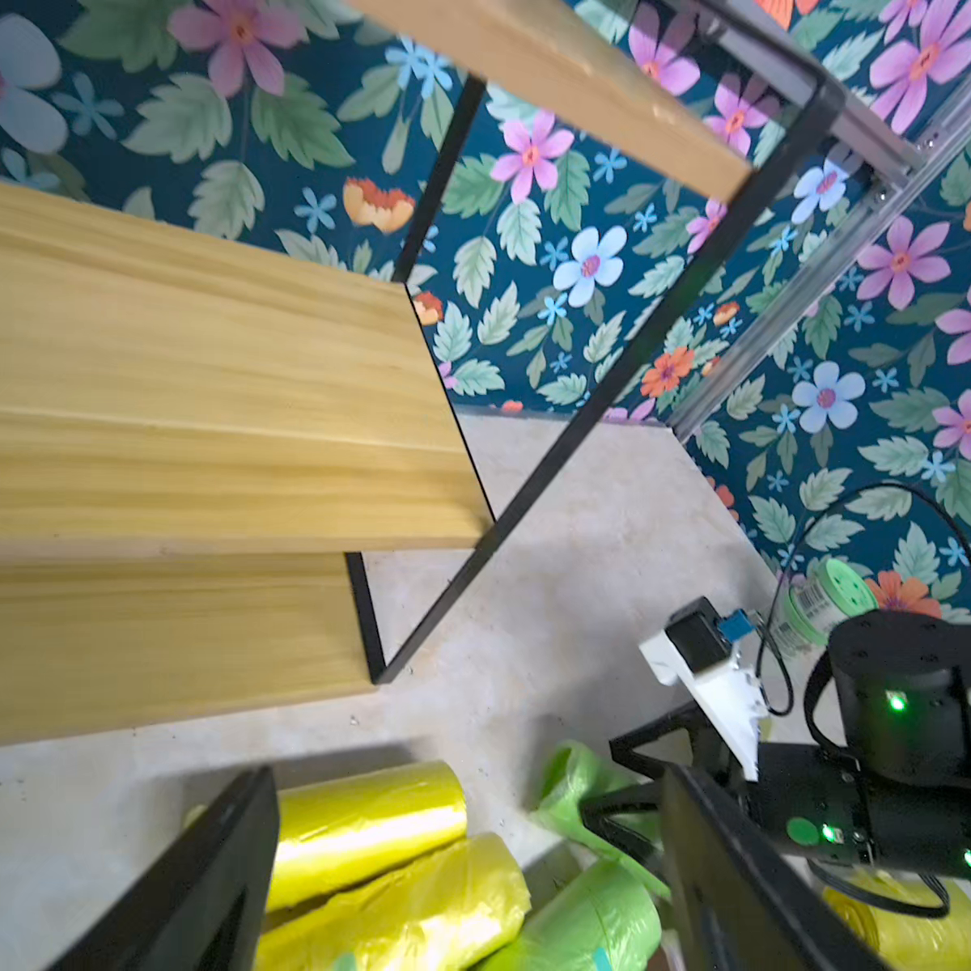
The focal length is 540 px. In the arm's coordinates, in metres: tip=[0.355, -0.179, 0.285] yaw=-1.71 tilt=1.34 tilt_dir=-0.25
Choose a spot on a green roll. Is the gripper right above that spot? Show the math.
Green roll: at (595, 928)
Going straight down, the gripper lands at: (337, 922)
Error right in the image ≈ 0.165 m
Error up in the image ≈ 0.032 m
Image right, in the arm's axes = (cos(yaw), sin(yaw)) = (cos(-1.71), sin(-1.71)) = (-0.139, -0.990)
Image up, in the arm's axes = (-sin(yaw), cos(yaw)) = (0.990, -0.139)
Move = error right × image right + error up × image up = 0.165 × (-0.139, -0.990) + 0.032 × (0.990, -0.139) = (0.009, -0.168) m
Target = tip + move = (0.355, -0.179) + (0.009, -0.168) = (0.364, -0.347) m
Distance to move = √(0.009² + (-0.168)²) = 0.168 m
Lined up (within 0.02 m)? 0.168 ≥ 0.02, so no
